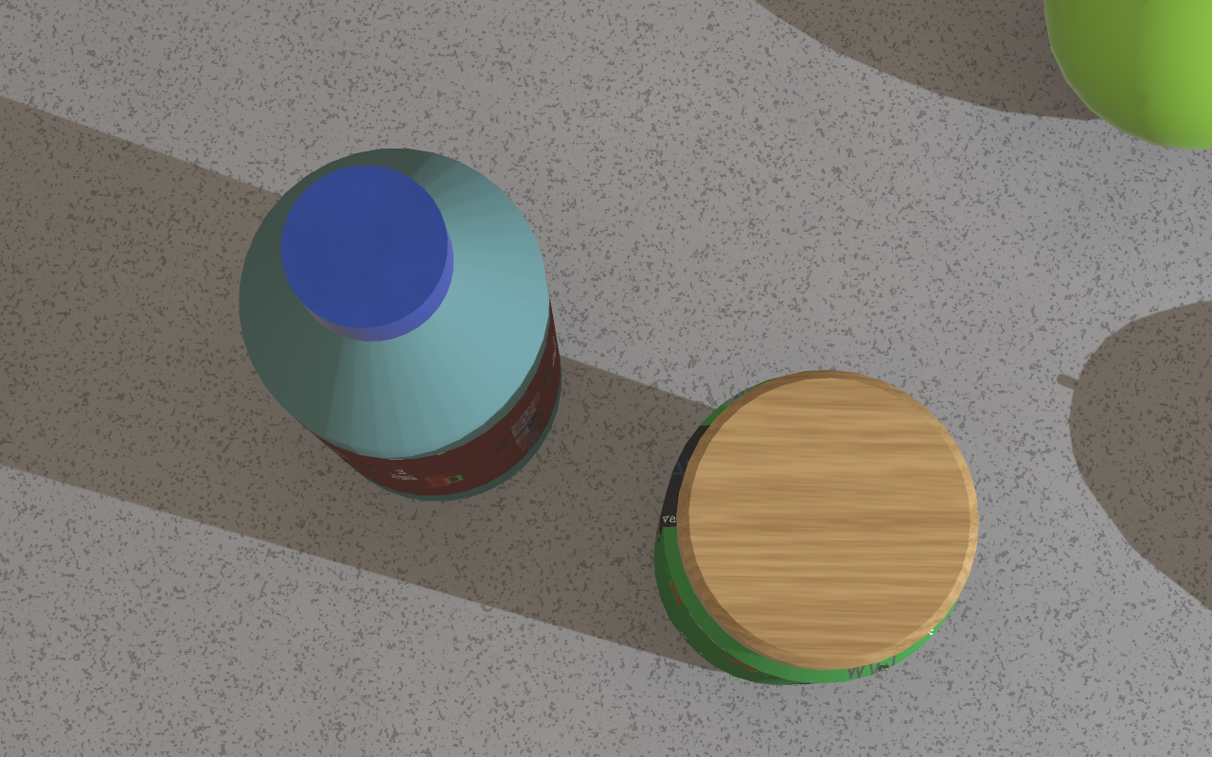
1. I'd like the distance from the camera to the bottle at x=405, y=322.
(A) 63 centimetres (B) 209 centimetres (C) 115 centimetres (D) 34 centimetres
(D)
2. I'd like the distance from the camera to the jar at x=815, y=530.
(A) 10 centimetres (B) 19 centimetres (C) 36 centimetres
(C)
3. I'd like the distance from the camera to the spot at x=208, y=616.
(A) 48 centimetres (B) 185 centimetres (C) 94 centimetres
(A)
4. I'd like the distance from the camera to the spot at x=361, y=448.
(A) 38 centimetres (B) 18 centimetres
(A)
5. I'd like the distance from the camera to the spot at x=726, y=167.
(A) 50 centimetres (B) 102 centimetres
(A)
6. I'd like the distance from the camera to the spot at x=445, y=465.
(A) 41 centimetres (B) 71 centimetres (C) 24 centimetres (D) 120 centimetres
(A)
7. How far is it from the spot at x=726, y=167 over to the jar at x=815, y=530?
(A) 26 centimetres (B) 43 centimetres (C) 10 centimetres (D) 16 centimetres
(D)
